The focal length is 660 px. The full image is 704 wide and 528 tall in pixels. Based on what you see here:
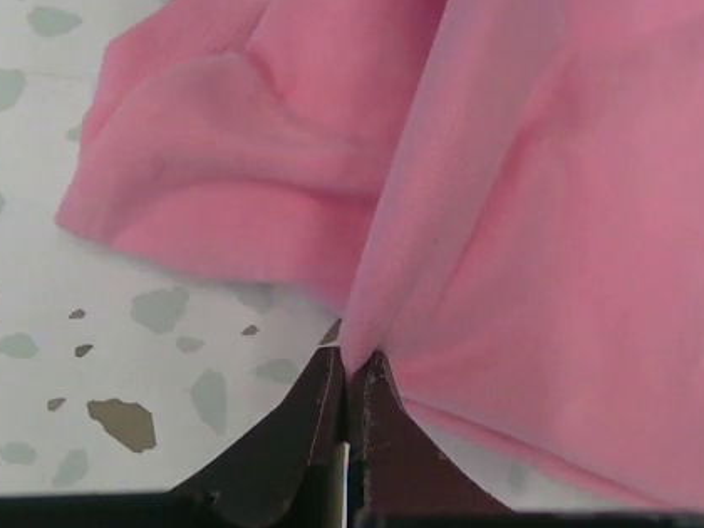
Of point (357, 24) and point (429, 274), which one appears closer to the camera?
point (429, 274)

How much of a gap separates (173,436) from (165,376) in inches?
0.78

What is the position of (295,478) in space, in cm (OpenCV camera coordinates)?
(-0.7, 2.6, 7.9)

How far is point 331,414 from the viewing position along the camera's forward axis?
104 millimetres

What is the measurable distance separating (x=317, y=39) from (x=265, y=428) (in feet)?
0.476

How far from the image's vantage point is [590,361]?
8.06 inches

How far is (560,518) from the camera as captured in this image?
0.108 ft

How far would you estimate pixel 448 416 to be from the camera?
208 millimetres

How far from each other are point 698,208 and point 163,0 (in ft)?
0.614

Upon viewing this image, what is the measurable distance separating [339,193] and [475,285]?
0.167 feet

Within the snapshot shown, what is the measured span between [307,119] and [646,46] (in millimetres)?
110

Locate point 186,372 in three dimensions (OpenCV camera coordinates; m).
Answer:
(-0.054, 0.035, 0.216)

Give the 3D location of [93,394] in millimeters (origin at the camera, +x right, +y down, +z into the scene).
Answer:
(-84, 42, 217)

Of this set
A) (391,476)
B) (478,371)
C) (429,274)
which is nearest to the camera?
(391,476)

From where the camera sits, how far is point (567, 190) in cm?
20.1

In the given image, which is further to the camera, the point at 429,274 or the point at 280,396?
the point at 280,396

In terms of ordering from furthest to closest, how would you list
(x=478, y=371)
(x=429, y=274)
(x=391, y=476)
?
1. (x=478, y=371)
2. (x=429, y=274)
3. (x=391, y=476)

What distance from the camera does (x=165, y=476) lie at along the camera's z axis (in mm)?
217

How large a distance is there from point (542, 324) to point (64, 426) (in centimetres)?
15.8

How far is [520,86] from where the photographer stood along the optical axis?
189mm

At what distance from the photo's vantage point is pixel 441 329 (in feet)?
0.650

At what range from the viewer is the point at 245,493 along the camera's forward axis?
7.4cm
